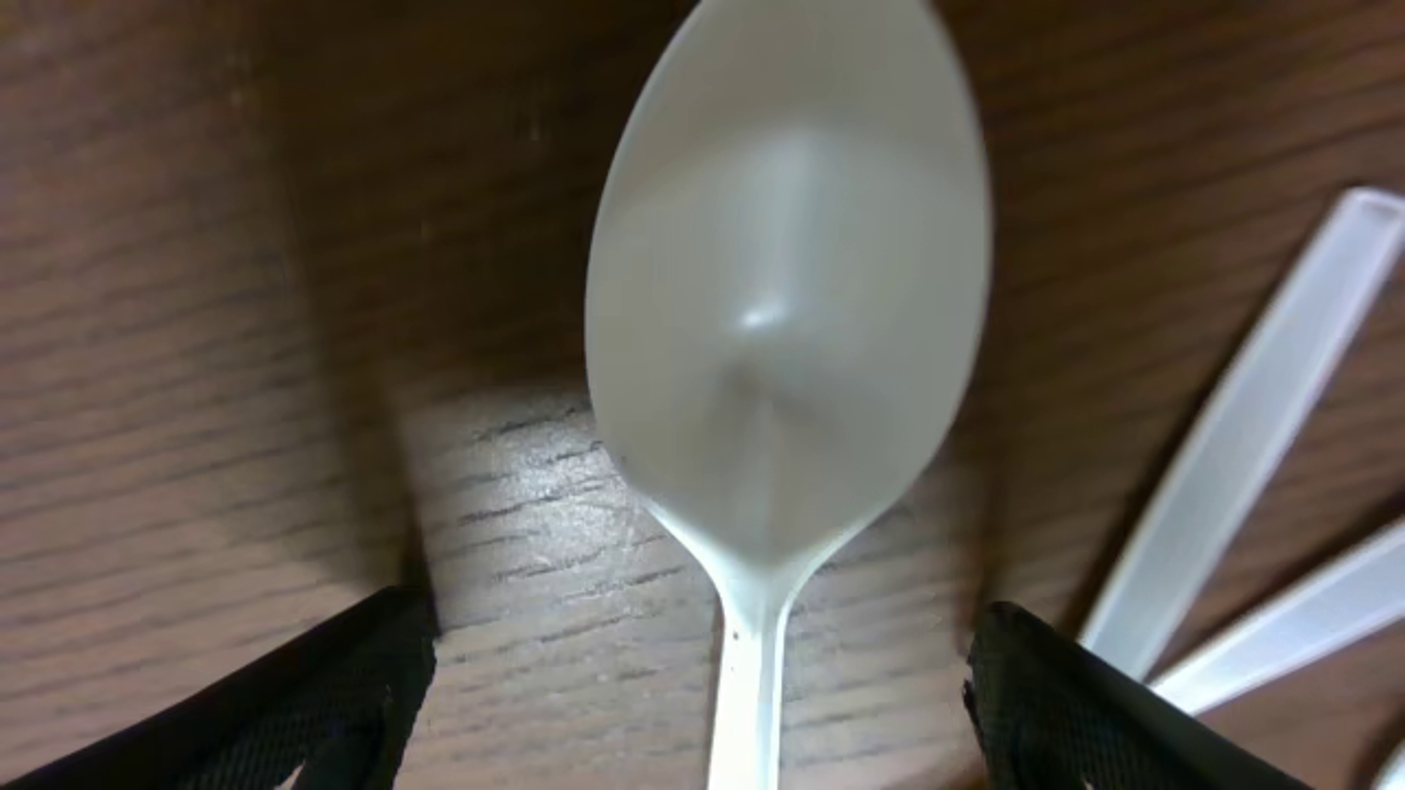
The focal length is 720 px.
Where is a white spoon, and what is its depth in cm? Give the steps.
Position in the image: (780, 371)
Opposite edges: (591, 395), (962, 395)
Apparent span = 962 - 591 = 371 px
Real span ~ 4.0 cm
Depth = focal length * real span / apparent span = 720 * 4.0 / 371 = 7.8 cm
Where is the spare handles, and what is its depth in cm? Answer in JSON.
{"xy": [1241, 439], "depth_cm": 8.6}
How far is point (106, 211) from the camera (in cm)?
7.4
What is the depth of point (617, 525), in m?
0.09
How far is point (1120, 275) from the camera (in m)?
0.08
